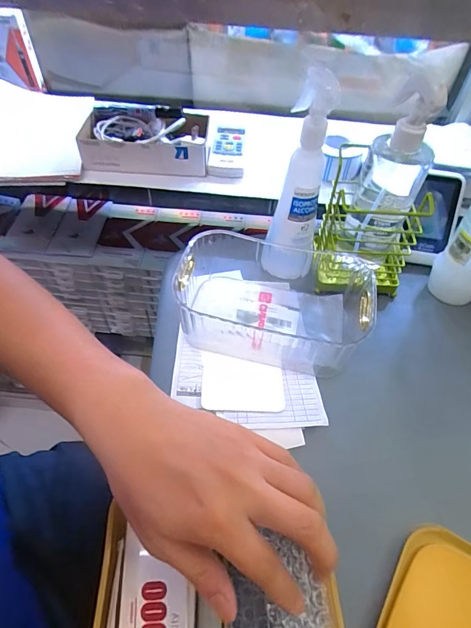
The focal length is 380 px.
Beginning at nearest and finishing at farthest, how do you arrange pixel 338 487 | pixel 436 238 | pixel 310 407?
pixel 338 487 → pixel 310 407 → pixel 436 238

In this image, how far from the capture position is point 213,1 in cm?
38.4

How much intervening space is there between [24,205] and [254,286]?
0.677 metres

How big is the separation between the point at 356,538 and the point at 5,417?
1140 millimetres

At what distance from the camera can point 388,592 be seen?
1.002 ft

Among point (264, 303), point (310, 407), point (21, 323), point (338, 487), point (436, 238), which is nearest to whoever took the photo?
point (21, 323)

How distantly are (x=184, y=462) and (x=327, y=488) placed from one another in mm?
188

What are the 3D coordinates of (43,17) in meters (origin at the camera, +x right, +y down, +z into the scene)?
(-0.348, -0.537, 0.695)

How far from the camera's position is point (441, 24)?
0.374 m

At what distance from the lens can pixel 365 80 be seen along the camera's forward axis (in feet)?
2.506

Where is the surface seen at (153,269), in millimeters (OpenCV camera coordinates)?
(-166, -90, 779)

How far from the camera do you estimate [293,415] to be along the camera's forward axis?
1.279ft

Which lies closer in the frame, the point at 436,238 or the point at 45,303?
the point at 45,303

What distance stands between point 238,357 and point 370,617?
10.00 inches

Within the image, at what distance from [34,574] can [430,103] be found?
1.926 ft

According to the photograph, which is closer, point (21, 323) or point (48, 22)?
point (21, 323)

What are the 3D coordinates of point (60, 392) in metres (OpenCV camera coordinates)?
(-0.118, 0.053, 0.259)

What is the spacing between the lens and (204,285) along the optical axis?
498mm

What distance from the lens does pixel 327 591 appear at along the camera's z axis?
252 mm

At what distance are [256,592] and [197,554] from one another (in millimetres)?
63

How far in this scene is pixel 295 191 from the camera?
433 millimetres

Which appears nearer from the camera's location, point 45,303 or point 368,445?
point 45,303

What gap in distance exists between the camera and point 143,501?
22.7cm
